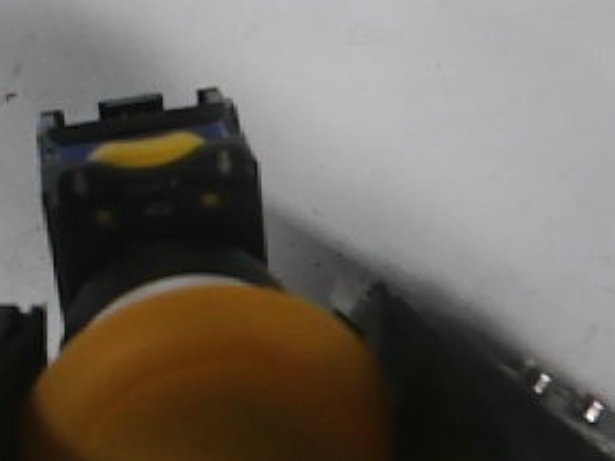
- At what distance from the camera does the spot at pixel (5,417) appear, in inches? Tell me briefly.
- The distance between the lens and the spot at pixel (5,417) is 3.9 in.
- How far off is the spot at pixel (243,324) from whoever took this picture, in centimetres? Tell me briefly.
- The distance from the camera to the spot at pixel (243,324) is 9.9 cm.
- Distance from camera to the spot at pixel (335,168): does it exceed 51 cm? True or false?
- false
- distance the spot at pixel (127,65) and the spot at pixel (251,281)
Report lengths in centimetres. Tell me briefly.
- Straight-line distance, the spot at pixel (127,65) to the spot at pixel (251,281): 12.7 cm.
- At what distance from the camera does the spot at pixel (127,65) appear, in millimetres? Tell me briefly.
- From where the picture was taken, the spot at pixel (127,65) is about 239 mm away.
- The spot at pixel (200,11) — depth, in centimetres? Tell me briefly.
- Looking through the camera, the spot at pixel (200,11) is about 24.0 cm away.
